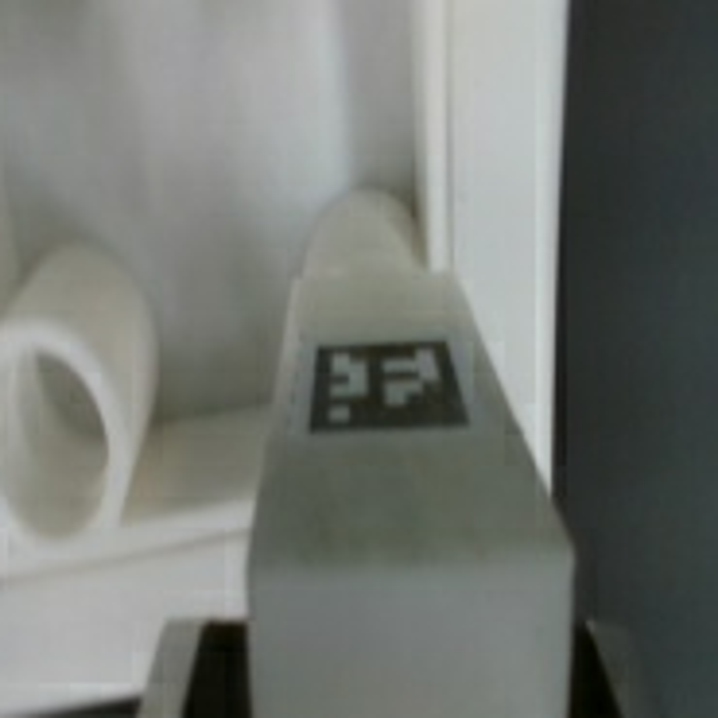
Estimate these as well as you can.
Operator: please estimate depth for the surface at (x=440, y=98)
Robot: 11.5cm
Operator: What is the distance between the camera and the surface at (x=184, y=467)?
Robot: 14.7cm
Operator: how far apart the surface at (x=498, y=17) and the surface at (x=545, y=176)
Robot: 2.0cm
Operator: In three-dimensional space, how far apart are the surface at (x=498, y=351) and the surface at (x=184, y=467)?
Robot: 7.5cm
Operator: What is the distance between the camera and the surface at (x=634, y=157)?
Robot: 14.7cm
Operator: whats closer to the camera the surface at (x=638, y=572) or the surface at (x=545, y=176)
Robot: the surface at (x=545, y=176)
